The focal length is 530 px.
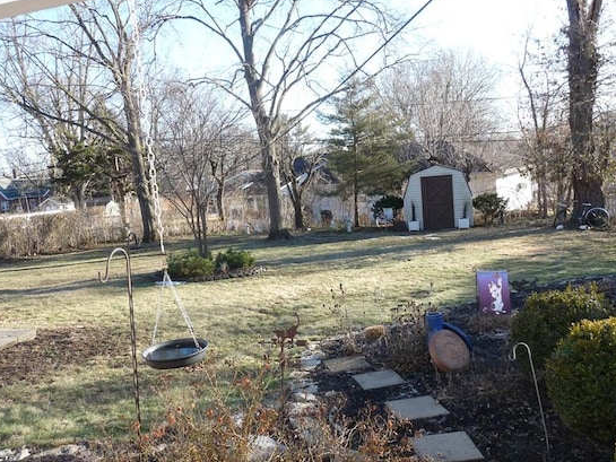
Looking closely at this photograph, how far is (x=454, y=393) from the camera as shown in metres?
3.50

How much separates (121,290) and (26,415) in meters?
5.74

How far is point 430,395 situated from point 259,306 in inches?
158

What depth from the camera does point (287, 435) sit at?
269cm

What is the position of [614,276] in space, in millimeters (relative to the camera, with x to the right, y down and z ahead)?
(4062, 599, 7176)

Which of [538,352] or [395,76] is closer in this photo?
[538,352]

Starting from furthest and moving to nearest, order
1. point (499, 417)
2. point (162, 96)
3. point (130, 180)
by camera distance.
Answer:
1. point (130, 180)
2. point (162, 96)
3. point (499, 417)

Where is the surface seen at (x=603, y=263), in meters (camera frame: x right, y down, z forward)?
(4.61, 0.51, 8.45)

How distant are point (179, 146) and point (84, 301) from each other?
4877 mm

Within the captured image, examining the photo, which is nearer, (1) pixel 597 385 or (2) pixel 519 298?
(1) pixel 597 385

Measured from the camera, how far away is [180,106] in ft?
45.5

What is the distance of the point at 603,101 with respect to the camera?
45.0 ft

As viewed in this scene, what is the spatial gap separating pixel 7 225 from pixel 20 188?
23.2m

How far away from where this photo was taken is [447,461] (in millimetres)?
2682

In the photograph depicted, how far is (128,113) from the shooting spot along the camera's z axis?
15.9 meters

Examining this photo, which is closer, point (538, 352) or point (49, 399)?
point (538, 352)

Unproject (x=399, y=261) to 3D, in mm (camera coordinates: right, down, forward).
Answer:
(1815, 605, 10609)

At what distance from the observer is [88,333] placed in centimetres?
633

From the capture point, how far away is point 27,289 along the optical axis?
10.5 m

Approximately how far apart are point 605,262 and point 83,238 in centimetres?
1658

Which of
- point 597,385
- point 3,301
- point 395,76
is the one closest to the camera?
point 597,385

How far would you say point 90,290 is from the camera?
963 centimetres

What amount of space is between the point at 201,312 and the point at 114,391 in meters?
2.93
